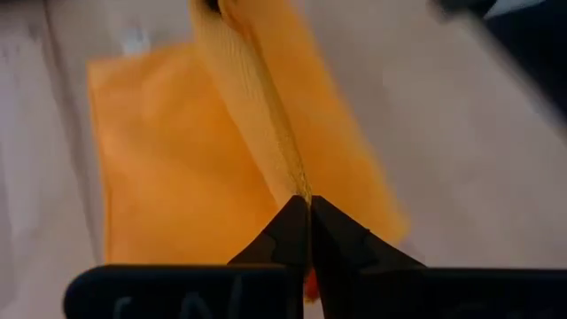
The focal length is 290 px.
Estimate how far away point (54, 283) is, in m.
0.172
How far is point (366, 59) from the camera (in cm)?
23.2
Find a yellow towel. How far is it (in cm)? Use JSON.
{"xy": [227, 133], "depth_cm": 20.1}
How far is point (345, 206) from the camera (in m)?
0.188
